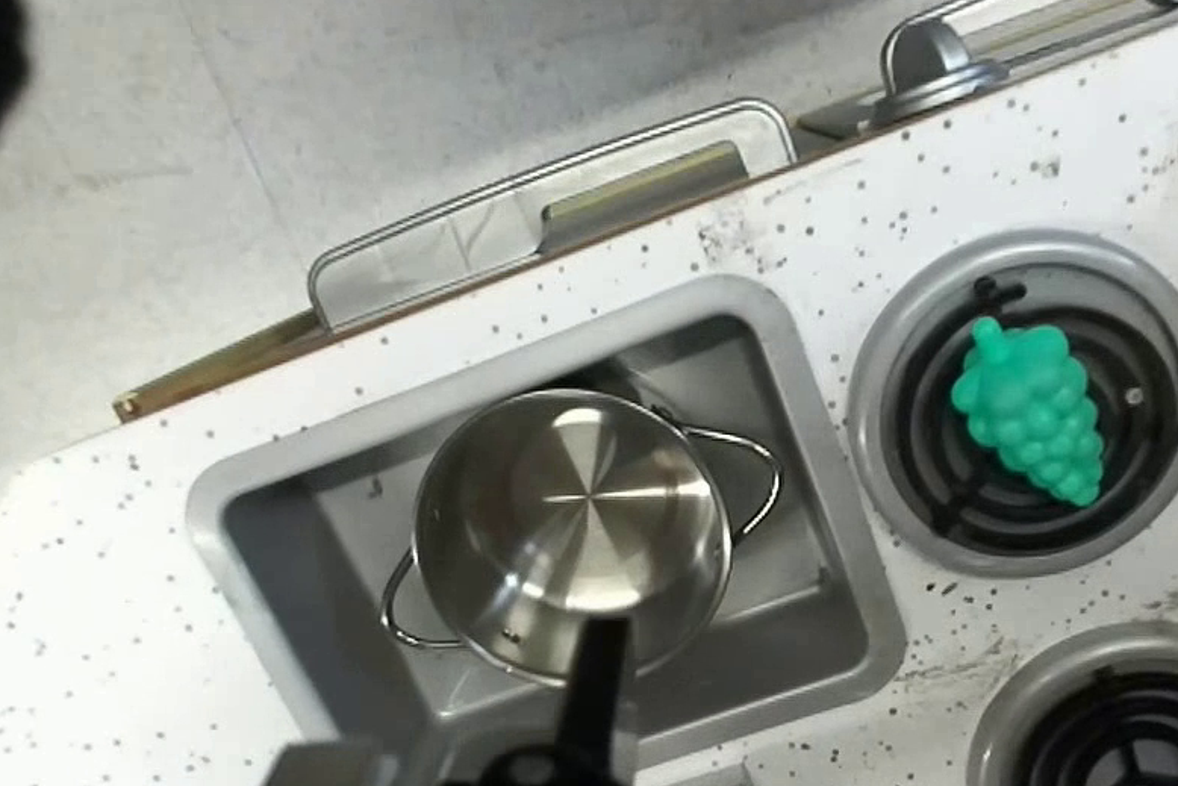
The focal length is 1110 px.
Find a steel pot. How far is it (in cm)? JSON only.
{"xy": [570, 518], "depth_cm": 46.2}
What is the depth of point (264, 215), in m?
0.948
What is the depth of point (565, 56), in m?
0.905
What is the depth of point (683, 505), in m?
0.456
